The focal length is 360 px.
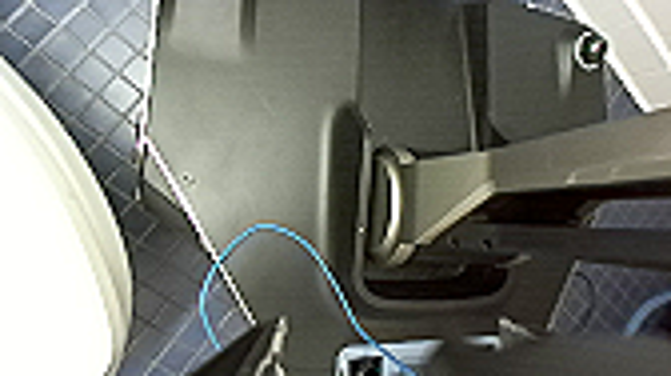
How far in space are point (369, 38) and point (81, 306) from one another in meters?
0.433

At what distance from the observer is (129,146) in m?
0.618

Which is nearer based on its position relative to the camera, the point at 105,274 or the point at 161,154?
the point at 105,274

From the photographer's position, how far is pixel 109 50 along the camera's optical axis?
0.608 meters

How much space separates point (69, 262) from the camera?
228 mm

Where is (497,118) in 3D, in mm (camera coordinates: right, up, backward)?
(226, 107, -483)

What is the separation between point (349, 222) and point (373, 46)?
0.246 meters

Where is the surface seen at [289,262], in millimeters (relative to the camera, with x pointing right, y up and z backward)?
(-44, -70, -388)

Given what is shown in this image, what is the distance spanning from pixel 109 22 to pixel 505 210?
68.3 cm

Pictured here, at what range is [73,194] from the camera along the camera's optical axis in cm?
24.0

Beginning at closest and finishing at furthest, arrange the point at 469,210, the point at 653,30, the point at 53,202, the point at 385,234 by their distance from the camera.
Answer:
the point at 53,202, the point at 469,210, the point at 385,234, the point at 653,30

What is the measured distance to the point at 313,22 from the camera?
0.418m

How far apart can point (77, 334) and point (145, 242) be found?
428 millimetres

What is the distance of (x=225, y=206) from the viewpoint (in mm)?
374

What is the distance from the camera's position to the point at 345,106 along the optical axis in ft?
1.365

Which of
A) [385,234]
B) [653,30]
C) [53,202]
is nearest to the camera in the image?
[53,202]

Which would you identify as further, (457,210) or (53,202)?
(457,210)

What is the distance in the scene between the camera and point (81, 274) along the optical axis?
0.751 ft

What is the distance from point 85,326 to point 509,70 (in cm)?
54.6

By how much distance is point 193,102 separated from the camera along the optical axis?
0.378m

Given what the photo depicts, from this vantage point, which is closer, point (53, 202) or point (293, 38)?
point (53, 202)

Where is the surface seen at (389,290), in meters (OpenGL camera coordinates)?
(0.070, -0.109, -0.422)

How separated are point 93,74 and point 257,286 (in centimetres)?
49.6
